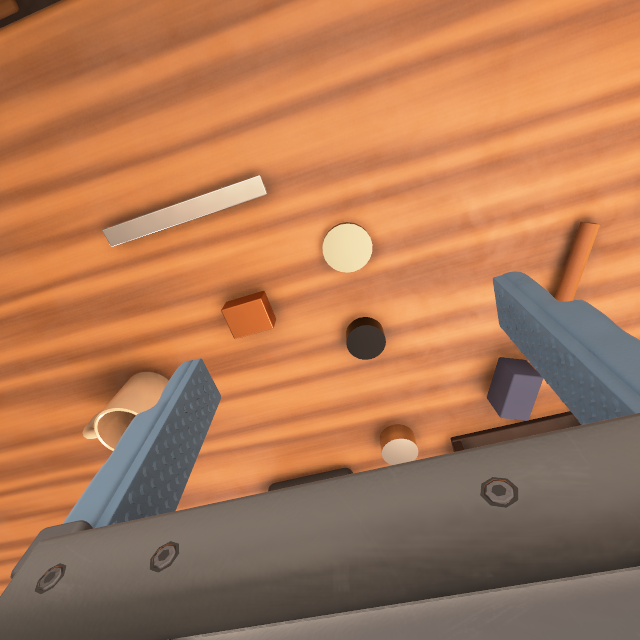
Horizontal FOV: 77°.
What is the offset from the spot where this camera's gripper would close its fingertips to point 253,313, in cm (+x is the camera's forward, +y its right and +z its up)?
(29.8, -8.4, 1.6)

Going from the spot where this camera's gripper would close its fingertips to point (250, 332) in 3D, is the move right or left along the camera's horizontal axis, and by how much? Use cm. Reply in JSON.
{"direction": "left", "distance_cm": 9.0}

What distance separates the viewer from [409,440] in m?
0.520

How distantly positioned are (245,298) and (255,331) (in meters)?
0.039

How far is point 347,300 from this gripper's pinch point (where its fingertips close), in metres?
0.318

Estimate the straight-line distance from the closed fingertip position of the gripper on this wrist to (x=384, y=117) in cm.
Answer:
31.2

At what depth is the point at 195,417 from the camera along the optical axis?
0.460 feet

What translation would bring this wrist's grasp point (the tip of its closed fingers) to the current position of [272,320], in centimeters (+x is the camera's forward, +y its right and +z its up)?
(30.8, -6.4, 0.8)

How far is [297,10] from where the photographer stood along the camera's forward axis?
1.147 ft

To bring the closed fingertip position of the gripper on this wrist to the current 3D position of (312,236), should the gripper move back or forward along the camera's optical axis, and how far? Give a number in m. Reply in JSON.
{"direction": "forward", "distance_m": 0.284}

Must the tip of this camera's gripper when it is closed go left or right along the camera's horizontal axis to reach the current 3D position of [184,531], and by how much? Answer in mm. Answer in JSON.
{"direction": "left", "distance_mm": 32}

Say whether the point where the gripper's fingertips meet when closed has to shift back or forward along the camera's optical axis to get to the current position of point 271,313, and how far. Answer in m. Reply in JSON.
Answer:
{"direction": "forward", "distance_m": 0.312}

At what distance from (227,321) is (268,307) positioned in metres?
0.049

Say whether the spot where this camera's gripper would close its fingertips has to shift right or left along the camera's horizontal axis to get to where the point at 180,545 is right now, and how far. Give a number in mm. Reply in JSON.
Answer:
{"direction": "left", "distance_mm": 32}

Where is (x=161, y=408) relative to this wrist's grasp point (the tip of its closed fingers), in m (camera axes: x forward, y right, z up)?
(-0.023, -0.061, -0.020)

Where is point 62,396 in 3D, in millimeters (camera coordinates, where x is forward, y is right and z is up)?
(539, -346, -103)

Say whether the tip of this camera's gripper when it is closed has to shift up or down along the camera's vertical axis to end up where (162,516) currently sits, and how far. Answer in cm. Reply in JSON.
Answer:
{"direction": "down", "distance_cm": 2.6}

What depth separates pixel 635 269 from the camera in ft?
1.450

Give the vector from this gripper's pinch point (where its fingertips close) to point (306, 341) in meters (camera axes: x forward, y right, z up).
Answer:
(0.340, -0.026, -0.018)

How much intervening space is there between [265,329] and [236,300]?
0.048 metres
